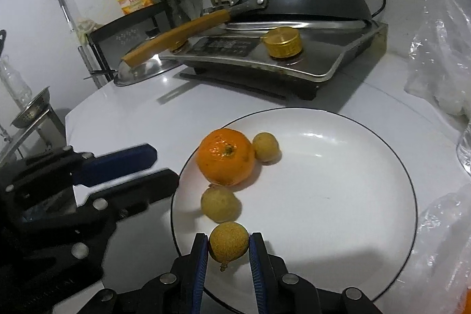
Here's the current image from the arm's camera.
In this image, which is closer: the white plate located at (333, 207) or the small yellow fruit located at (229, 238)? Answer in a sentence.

Between the white plate located at (333, 207) and the small yellow fruit located at (229, 238), the lens is nearest to the small yellow fruit.

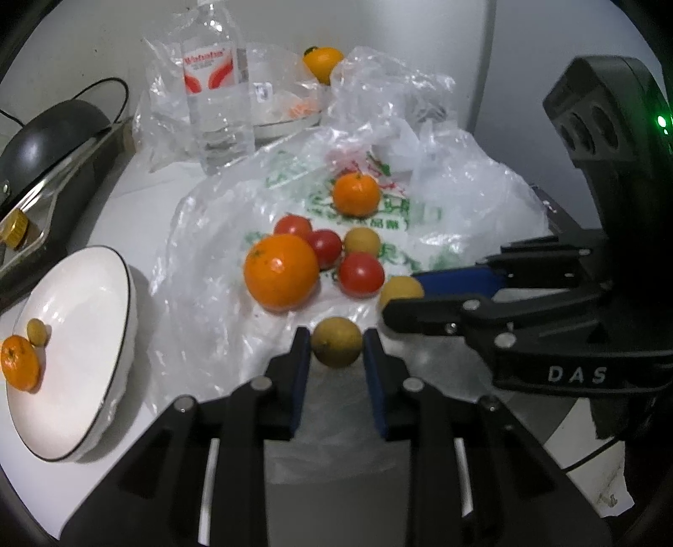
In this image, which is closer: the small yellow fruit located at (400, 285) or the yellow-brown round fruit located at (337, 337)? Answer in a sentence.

Between the small yellow fruit located at (400, 285) and the yellow-brown round fruit located at (337, 337), the lens is nearest to the yellow-brown round fruit.

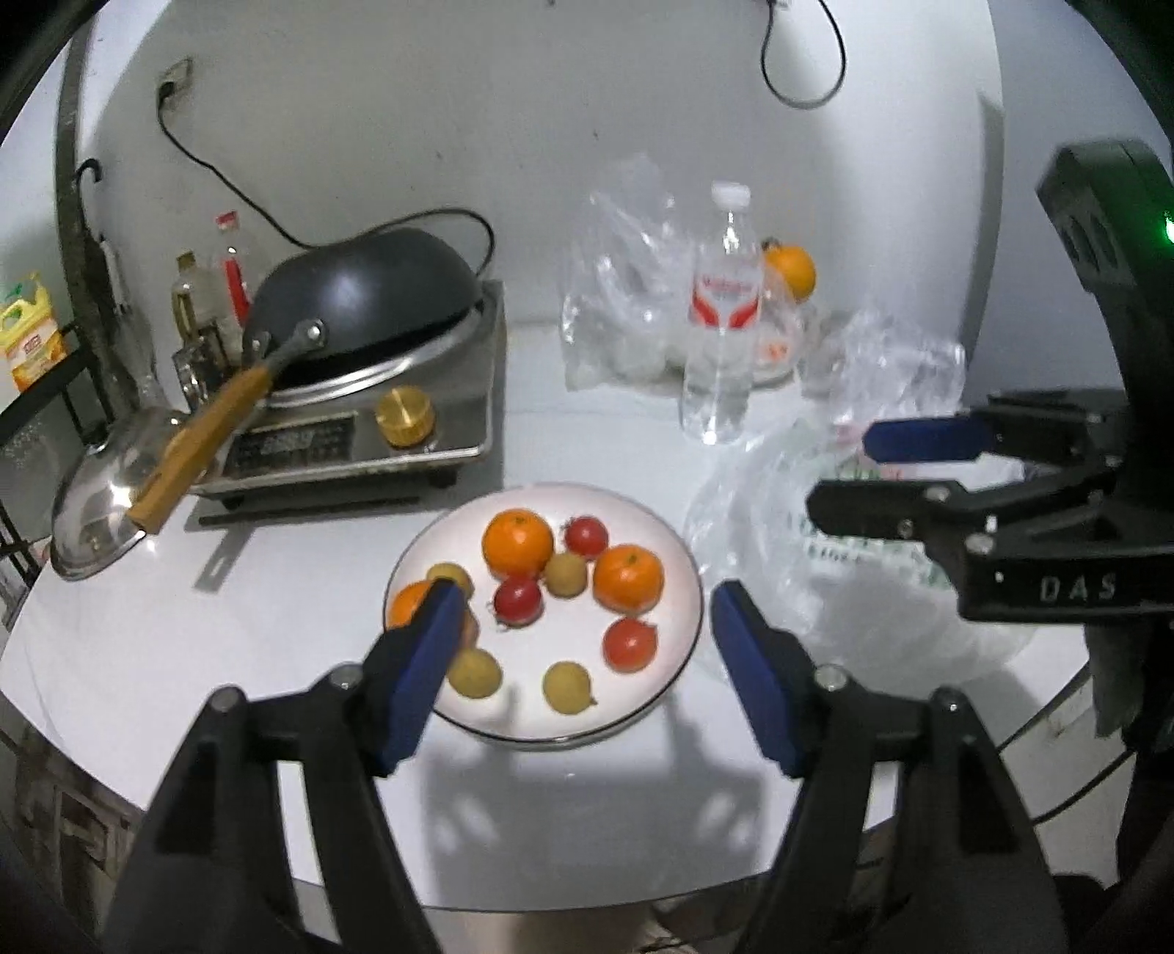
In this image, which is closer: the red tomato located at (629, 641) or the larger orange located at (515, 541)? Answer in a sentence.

Between the red tomato located at (629, 641) and the larger orange located at (515, 541), the lens is nearest to the red tomato.

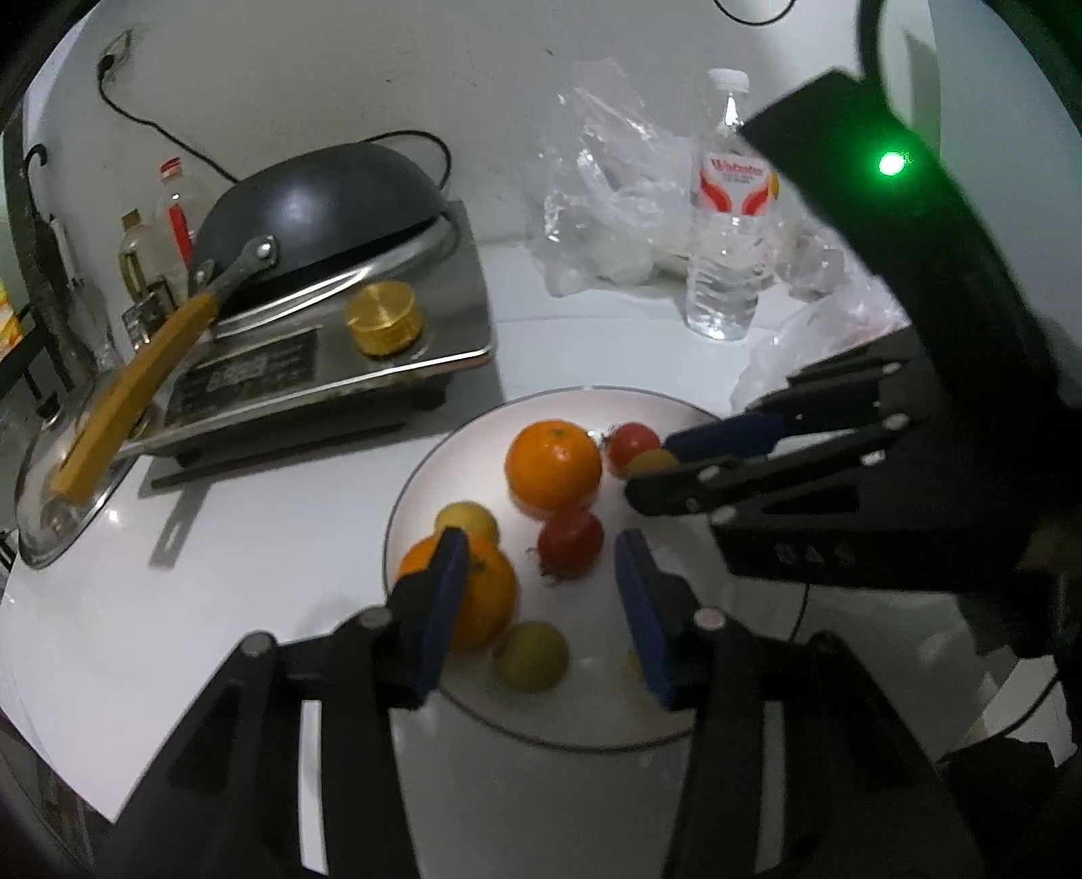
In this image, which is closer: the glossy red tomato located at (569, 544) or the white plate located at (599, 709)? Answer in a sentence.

Between the glossy red tomato located at (569, 544) and the white plate located at (599, 709), the lens is nearest to the white plate.

